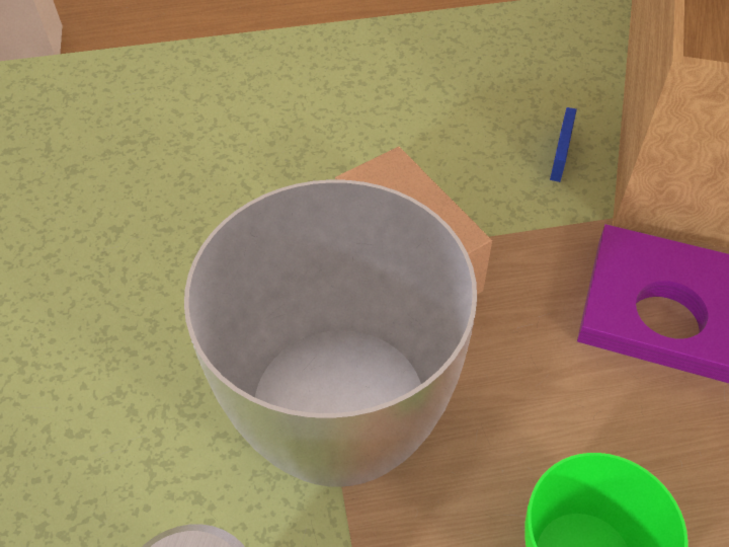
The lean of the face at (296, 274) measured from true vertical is 9°.
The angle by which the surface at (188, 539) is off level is 0°.
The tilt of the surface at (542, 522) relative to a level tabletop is 69°.
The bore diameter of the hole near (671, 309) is 1.7 inches.
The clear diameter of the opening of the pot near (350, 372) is 5.4 inches.
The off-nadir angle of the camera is 37°.
